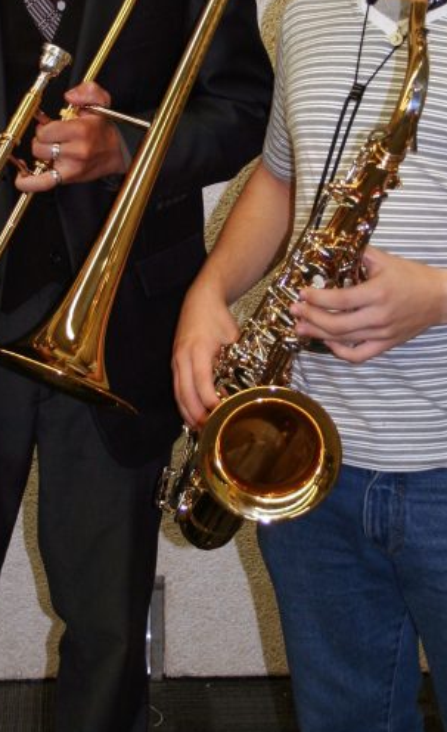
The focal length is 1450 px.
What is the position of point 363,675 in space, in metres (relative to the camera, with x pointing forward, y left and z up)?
(2.03, -0.20, -0.43)

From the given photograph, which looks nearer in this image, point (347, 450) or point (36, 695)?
point (347, 450)

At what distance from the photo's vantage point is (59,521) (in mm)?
2290

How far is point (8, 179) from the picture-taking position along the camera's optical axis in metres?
2.14

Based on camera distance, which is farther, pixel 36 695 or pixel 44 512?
pixel 36 695

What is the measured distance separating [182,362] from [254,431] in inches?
5.7

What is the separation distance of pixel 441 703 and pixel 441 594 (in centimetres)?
19

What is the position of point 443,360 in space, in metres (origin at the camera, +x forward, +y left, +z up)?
(1.79, -0.27, 0.01)

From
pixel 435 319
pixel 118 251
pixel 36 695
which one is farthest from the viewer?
pixel 36 695

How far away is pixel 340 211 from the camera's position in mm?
1727

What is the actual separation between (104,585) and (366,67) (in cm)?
94

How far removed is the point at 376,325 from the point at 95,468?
28.8 inches

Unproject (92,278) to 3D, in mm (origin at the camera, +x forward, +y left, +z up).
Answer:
(1980, 179, 120)

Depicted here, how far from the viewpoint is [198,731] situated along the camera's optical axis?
305cm

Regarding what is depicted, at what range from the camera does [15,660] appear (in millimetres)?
3264

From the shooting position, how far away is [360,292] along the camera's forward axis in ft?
5.37

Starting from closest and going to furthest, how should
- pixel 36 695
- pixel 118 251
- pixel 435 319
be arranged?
1. pixel 435 319
2. pixel 118 251
3. pixel 36 695

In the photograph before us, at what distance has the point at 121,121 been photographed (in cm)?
204

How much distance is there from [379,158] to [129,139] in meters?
0.52

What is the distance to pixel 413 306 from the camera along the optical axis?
5.40 ft

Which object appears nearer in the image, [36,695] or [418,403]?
[418,403]

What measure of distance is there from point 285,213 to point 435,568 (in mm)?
570

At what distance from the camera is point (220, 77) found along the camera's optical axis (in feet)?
7.25
